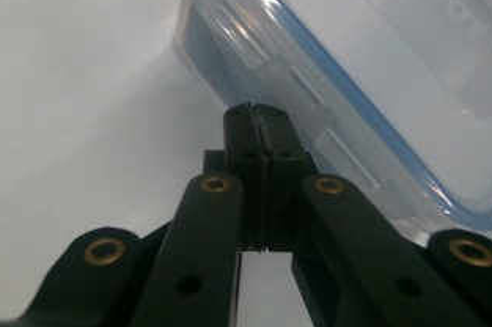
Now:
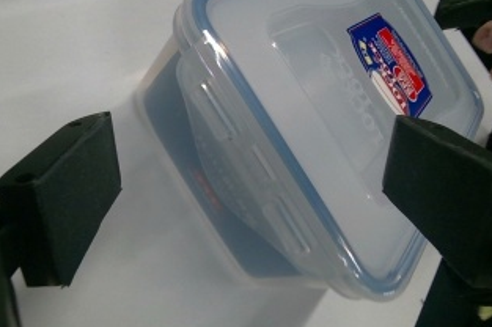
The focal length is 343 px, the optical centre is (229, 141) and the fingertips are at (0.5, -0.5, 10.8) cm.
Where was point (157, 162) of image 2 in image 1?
[210, 105]
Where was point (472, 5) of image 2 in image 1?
out of view
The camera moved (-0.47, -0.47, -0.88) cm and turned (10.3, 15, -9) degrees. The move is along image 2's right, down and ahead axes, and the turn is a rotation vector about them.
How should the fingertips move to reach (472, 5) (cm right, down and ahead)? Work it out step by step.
Same point in image 1: out of view, so can't triangulate
Depth by eye ≈ 26.2 cm
Right of the camera ≈ 18.8 cm
Down from the camera ≈ -10.6 cm
Offset = (right, down, depth) − fingertips = (18.8, -10.6, 26.2) − (0.5, -0.5, 10.8) = (18.3, -10.1, 15.4) cm
Between the fingers? no
